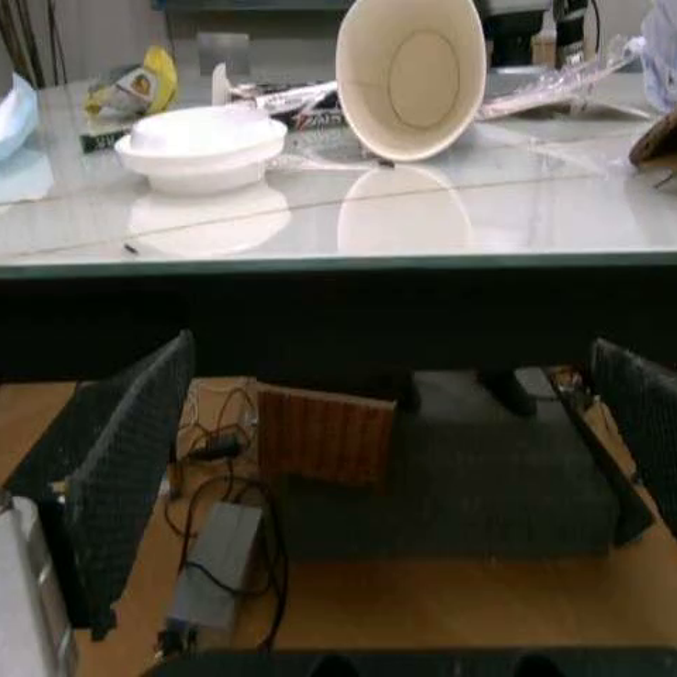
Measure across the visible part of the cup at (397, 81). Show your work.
Actual size ≈ 9.2 cm
Opposite edges: (336, 81), (485, 81)
Size in the image = 485 − 336 = 149 px
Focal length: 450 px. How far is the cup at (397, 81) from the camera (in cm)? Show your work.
Depth = focal length × actual size / size in the image = 450 × 9.2 / 149 = 27.8 cm
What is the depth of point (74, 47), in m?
2.267
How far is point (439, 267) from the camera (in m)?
0.174
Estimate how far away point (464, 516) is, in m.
1.020
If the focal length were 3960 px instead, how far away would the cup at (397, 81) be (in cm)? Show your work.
Depth = focal length × actual size / size in the image = 3960 × 9.2 / 149 = 244.5 cm
